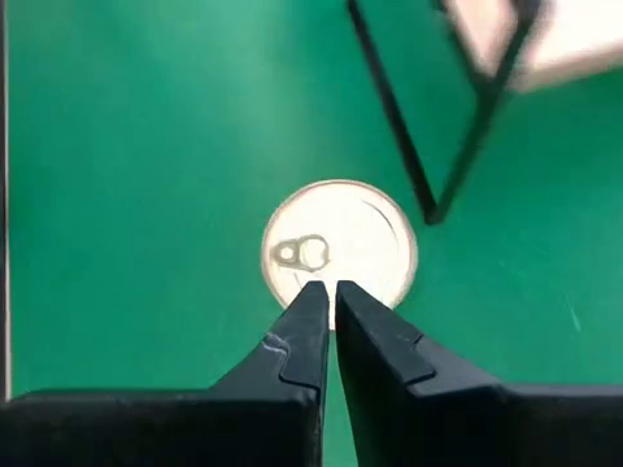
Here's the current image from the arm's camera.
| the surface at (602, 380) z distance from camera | 24.2 centimeters |
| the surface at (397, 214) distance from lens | 27.8 centimeters |
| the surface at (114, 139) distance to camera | 34.2 centimeters |
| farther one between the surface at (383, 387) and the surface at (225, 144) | the surface at (225, 144) |
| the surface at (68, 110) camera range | 35.9 centimeters |
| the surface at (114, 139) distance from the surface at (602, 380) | 37.8 centimeters |
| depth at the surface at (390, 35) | 33.1 centimeters |
